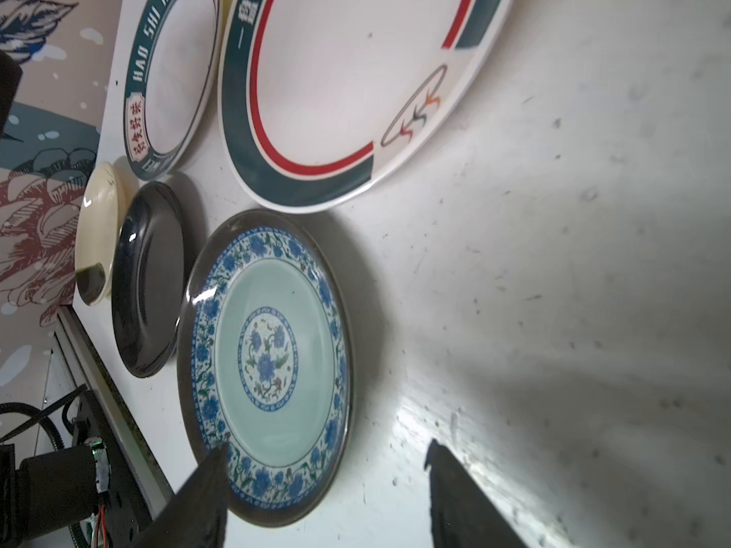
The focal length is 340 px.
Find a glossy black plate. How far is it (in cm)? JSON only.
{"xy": [149, 272], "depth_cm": 30.2}
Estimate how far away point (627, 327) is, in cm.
9.6
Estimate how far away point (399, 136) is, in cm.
13.3
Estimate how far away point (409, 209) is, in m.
0.143
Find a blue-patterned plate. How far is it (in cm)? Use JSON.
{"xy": [265, 357], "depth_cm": 19.7}
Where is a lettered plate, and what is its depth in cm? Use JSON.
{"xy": [356, 50], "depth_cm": 16.3}
